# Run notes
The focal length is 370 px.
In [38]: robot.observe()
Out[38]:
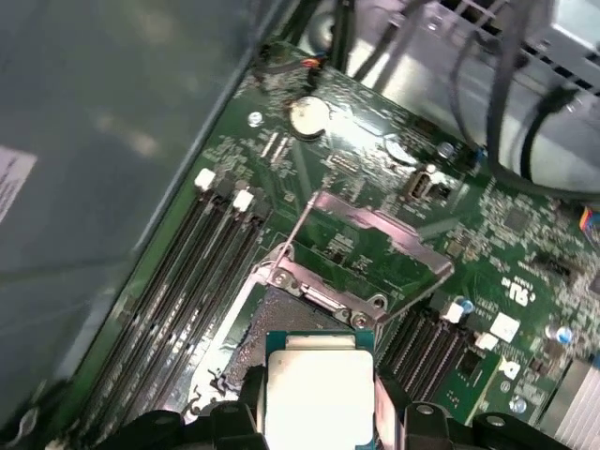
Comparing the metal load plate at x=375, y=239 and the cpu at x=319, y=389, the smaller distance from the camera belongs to the cpu.
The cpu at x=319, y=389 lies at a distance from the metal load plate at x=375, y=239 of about 0.081 m.
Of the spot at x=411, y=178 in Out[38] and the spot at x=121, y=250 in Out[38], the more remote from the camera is the spot at x=411, y=178 in Out[38].
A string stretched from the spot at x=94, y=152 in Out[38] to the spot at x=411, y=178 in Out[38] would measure 0.147 m.
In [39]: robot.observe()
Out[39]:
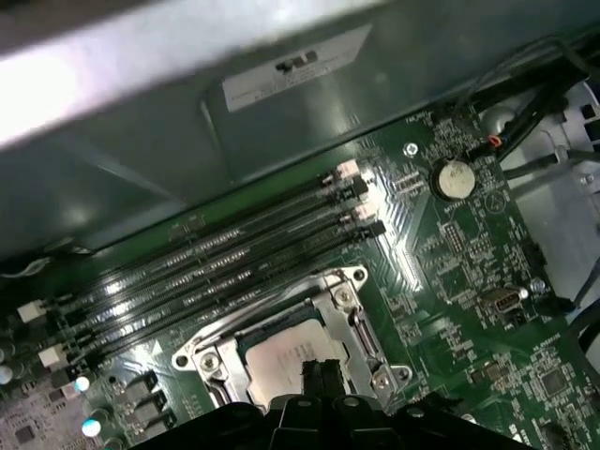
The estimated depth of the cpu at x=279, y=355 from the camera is 0.172 m.
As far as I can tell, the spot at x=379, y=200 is 0.189 m from the camera.
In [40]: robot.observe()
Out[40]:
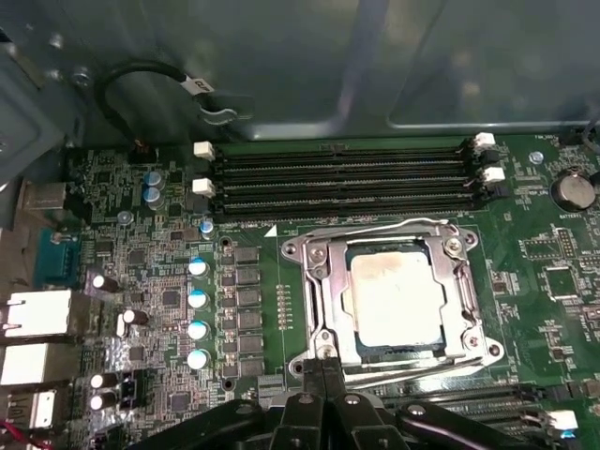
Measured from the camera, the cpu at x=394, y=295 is 0.175 m away.
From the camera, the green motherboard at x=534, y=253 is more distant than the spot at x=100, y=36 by 0.062 m.
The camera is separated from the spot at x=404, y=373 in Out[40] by 0.170 m.
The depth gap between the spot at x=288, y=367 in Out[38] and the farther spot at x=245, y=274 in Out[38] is 0.042 m.
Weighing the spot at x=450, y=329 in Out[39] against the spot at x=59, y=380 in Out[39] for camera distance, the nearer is the spot at x=59, y=380 in Out[39].
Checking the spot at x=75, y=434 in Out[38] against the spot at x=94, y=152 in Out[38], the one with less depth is the spot at x=94, y=152 in Out[38].
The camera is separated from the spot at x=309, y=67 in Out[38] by 0.176 m.
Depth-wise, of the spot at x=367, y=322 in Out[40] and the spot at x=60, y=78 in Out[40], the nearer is the spot at x=60, y=78 in Out[40].
